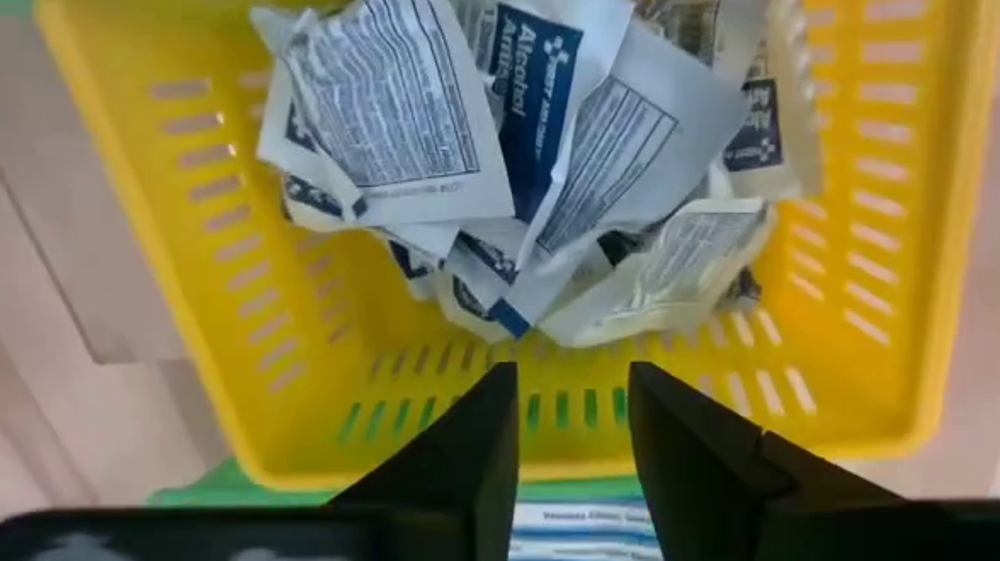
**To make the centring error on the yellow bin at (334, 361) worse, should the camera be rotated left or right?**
Right

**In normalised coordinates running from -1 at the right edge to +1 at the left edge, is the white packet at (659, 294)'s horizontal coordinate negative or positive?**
Negative

